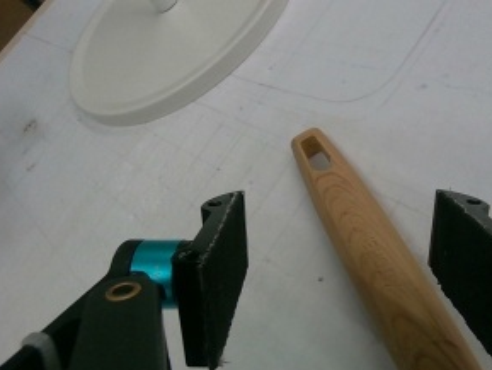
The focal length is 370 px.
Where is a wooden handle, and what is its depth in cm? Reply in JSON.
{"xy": [375, 256], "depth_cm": 13.3}
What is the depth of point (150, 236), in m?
0.200
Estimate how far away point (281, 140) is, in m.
0.189
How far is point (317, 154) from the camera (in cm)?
17.2
